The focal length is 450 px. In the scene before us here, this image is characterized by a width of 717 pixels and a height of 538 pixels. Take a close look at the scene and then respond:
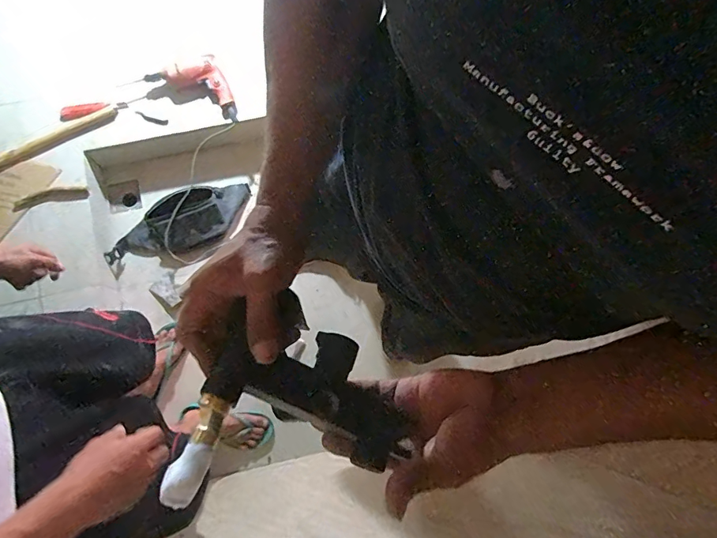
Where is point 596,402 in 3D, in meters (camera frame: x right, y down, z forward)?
(0.180, 0.102, 0.354)

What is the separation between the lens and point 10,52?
1.47 metres

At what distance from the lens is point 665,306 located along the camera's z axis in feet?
1.18

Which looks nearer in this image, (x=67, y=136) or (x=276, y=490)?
(x=276, y=490)

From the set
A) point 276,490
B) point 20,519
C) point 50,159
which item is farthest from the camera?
point 50,159

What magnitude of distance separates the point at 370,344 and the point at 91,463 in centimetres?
90.4

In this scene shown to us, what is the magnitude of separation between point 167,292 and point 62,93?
0.98m

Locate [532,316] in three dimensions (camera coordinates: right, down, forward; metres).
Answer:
(0.149, 0.041, 0.398)

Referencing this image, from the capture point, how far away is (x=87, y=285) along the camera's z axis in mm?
1250

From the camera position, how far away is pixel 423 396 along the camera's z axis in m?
0.40

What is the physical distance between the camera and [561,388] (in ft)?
1.21

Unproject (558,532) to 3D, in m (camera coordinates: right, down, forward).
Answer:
(0.257, 0.341, 0.594)

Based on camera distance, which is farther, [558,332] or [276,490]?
[276,490]

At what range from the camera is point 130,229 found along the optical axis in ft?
4.42

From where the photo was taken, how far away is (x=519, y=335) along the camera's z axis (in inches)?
15.67

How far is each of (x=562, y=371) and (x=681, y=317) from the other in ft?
0.30

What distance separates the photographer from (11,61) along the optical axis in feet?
4.85

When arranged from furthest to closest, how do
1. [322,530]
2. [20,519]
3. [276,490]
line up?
[276,490], [322,530], [20,519]

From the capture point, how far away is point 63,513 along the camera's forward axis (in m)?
0.40

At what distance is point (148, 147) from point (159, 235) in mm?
270

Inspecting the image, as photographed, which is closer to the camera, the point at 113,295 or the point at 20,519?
the point at 20,519

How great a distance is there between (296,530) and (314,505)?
0.10 meters

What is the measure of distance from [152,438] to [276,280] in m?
0.31
